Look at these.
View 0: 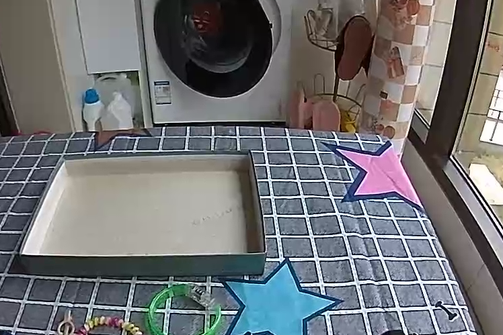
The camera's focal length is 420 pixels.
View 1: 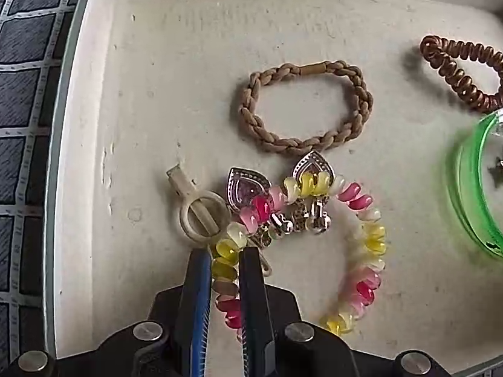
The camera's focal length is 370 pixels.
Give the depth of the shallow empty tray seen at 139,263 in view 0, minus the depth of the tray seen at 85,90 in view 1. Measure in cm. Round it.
31 cm
